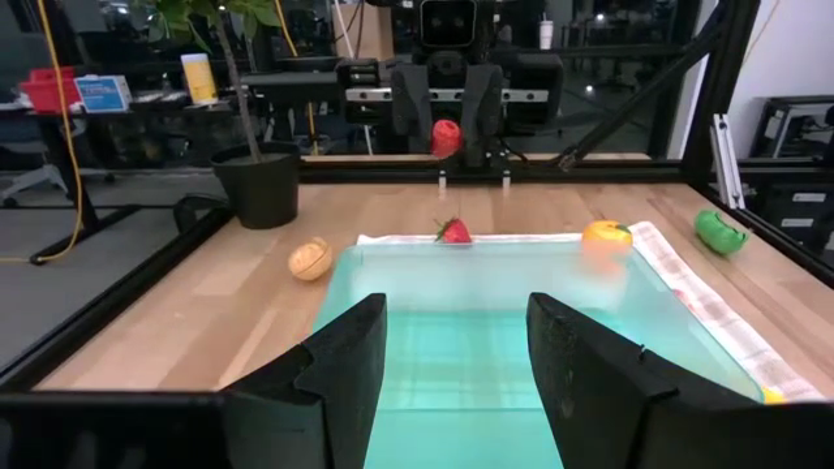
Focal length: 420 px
Question: Teleop check: in the wrist view, should I jog up or down to line up with the cloth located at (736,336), and how far? I need it in cm.
Answer: down by 13.9 cm

Question: Forward distance along the gripper's pointing direction, fingertips to the cloth? I need it in cm.
Answer: 20.3 cm

Question: How far is the cloth displaced sideways from the gripper fingers? I need it in cm.
Answer: right by 25.2 cm

